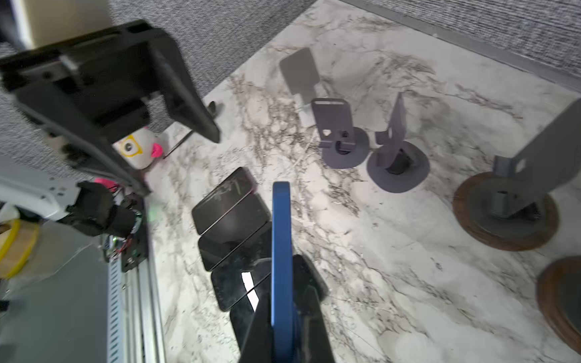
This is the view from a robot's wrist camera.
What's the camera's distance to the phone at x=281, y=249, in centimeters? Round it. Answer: Roughly 8 cm.
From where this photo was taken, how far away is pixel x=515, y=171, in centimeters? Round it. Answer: I'd estimate 24 cm.
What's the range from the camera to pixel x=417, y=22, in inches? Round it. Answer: It's roughly 19 in from the lens.
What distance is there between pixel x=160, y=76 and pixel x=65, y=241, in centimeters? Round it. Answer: Roughly 74 cm.
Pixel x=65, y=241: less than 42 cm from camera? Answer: no
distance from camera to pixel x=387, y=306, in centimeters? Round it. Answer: It's 29 cm away.
